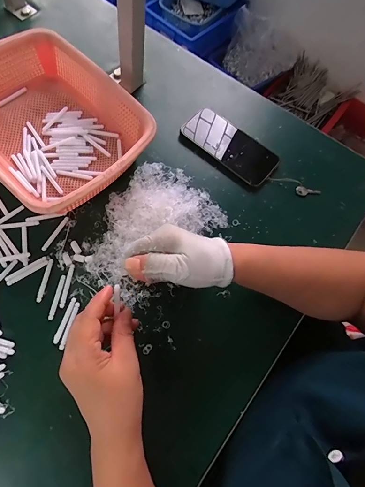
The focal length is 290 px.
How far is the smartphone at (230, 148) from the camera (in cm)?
49.1
